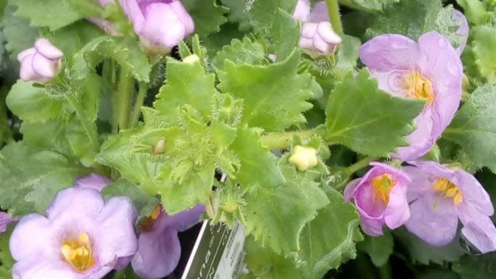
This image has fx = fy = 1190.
the lavender flower at (417, 81) how wide
[centimetres]
=> 2.2 cm
Tell me the distance from the camera to the purple flower at (71, 244). [centimetres]
=> 24.3 cm
Work out how far the green leaf at (495, 129) is from the purple flower at (71, 244). [centimetres]
=> 9.0 cm
